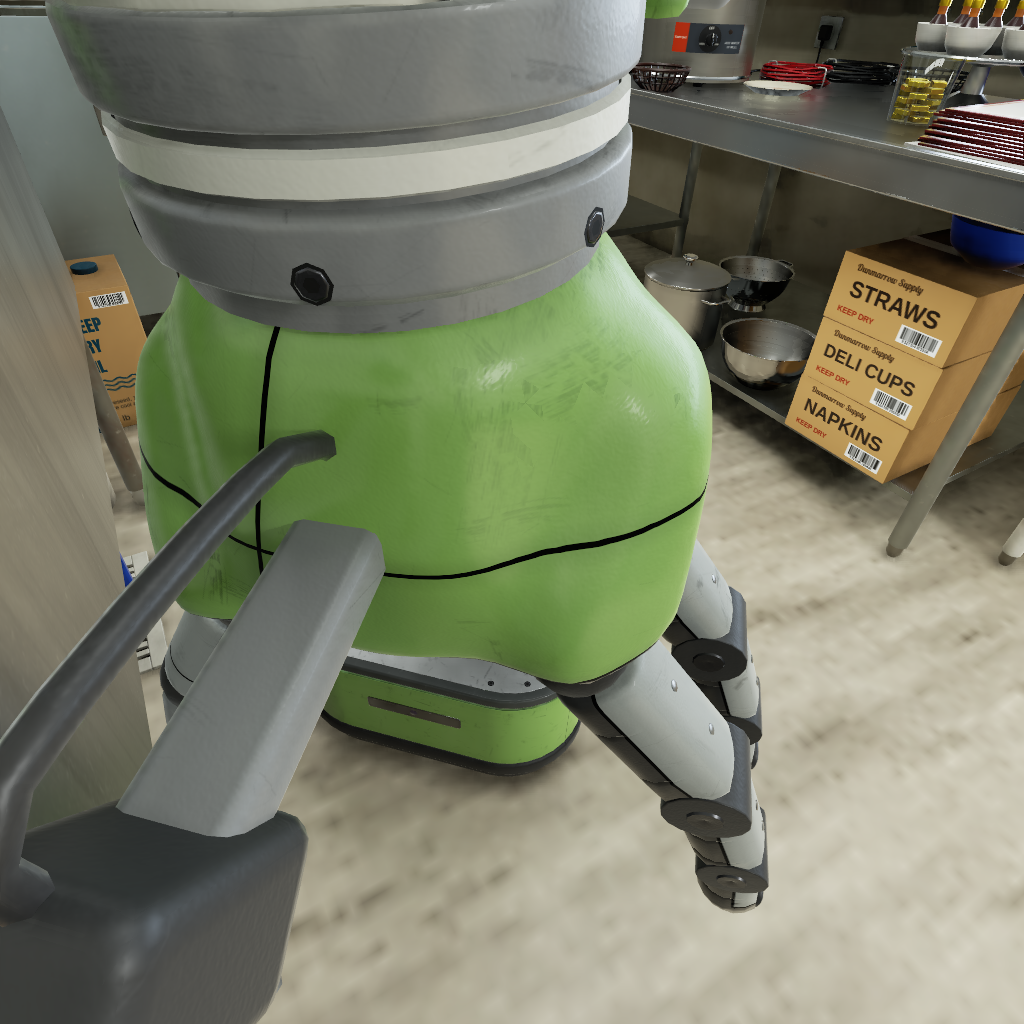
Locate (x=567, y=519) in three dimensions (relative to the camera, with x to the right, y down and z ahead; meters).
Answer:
(0.007, 0.001, 0.083)

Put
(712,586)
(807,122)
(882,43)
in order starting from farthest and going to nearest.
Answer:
1. (882,43)
2. (807,122)
3. (712,586)

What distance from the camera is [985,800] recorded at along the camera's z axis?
3.312ft

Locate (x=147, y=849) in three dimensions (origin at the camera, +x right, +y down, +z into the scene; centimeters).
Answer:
(-2.8, 2.5, 4.8)

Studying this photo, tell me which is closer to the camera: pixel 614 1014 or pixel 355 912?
pixel 614 1014

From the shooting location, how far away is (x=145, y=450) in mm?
98

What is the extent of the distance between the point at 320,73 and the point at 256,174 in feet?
0.034

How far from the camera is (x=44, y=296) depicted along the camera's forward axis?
79.9 cm

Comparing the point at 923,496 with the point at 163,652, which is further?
the point at 923,496

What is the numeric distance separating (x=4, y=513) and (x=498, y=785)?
81.9 centimetres

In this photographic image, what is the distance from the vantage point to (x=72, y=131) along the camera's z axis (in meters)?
1.601

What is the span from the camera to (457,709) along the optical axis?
87.2 cm

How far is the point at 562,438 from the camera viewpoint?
0.078m

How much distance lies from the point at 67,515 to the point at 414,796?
2.228 ft

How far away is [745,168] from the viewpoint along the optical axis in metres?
2.487

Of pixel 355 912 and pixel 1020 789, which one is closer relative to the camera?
pixel 355 912

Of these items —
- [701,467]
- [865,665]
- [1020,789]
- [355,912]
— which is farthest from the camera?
[865,665]

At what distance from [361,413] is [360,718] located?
38.08 inches

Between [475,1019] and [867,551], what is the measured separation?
120.2 cm

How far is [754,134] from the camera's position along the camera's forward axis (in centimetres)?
133.5

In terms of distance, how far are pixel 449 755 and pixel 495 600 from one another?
940 millimetres

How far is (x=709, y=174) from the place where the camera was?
2.641 m

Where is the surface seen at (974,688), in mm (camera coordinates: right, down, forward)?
(847, 323, 1171)
